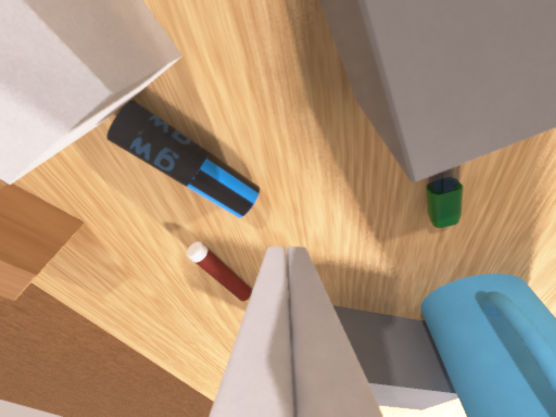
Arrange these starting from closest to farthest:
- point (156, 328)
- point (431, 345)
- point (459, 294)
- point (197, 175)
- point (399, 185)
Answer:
point (197, 175) → point (399, 185) → point (459, 294) → point (431, 345) → point (156, 328)

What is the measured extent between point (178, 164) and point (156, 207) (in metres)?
0.06

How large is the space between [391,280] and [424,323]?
84 millimetres

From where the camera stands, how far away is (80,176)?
14.2cm

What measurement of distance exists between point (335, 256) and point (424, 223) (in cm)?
6.3

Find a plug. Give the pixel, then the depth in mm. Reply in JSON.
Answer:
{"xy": [444, 198], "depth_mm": 129}

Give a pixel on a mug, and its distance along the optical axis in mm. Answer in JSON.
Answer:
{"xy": [493, 346], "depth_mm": 161}

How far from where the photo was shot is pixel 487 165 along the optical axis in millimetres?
130

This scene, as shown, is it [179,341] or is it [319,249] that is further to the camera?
[179,341]

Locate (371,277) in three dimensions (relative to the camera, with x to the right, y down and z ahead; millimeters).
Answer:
(76, 56, 198)

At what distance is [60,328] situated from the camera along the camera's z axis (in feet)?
5.77

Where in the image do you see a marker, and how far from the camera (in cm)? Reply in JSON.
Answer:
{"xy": [218, 270], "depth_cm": 17.9}

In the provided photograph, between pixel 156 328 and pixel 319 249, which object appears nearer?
pixel 319 249

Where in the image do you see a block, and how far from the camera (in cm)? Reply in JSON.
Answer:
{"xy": [71, 72], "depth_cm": 5.7}

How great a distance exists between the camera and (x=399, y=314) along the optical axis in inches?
9.30

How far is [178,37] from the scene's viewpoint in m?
0.10

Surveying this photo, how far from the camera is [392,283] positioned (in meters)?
0.20

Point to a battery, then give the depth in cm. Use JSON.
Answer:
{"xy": [181, 159], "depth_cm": 11.1}

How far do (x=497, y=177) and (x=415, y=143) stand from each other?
12.1 centimetres

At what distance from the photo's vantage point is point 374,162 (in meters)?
0.13

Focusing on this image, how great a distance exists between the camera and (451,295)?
0.19 m

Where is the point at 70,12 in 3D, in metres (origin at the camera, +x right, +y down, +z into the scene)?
(-0.049, -0.047, 0.058)
